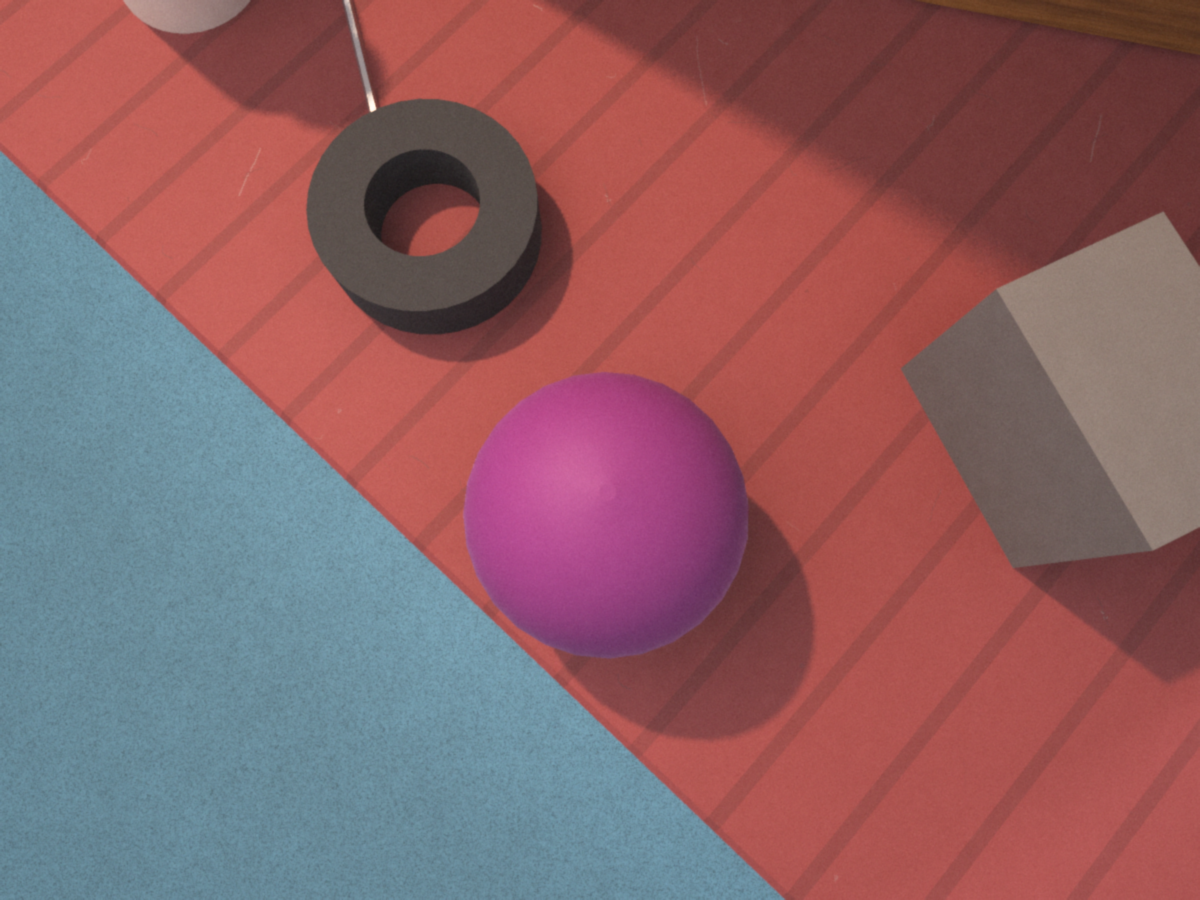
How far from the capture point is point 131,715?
1055 millimetres

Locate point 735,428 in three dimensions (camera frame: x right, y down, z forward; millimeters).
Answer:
(38, -6, 237)

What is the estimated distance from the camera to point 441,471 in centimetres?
23.4

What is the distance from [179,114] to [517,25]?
10.8cm

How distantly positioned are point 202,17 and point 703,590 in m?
0.232

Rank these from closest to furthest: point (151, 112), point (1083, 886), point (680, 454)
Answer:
point (680, 454)
point (1083, 886)
point (151, 112)

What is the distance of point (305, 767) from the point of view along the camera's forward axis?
3.422 feet

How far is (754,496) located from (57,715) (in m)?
1.144

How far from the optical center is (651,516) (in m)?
0.166

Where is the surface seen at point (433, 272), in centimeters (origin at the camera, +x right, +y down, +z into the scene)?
(-4.5, -4.8, 22.6)

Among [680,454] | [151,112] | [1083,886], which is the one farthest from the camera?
[151,112]

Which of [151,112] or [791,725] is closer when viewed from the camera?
[791,725]

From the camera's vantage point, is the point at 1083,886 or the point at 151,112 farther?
the point at 151,112

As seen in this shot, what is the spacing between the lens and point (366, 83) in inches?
10.05

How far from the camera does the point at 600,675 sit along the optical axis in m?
0.223

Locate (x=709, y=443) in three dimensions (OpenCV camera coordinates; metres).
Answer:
(0.024, -0.001, 0.180)

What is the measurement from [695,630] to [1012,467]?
90mm

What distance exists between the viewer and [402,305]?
0.224 metres

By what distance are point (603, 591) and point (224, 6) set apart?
0.221m

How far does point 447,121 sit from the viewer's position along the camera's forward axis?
0.235 meters

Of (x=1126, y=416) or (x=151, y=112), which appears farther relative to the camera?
(x=151, y=112)

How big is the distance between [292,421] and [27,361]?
1.153 m

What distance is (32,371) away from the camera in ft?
3.756
